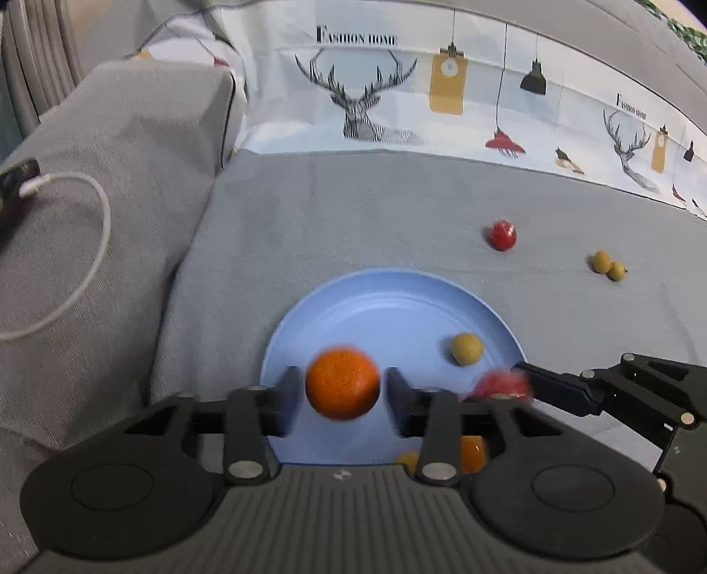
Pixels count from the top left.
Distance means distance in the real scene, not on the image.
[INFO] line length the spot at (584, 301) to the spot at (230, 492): 37.9cm
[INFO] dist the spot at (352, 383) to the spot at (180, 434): 7.4cm
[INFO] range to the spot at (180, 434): 6.9cm
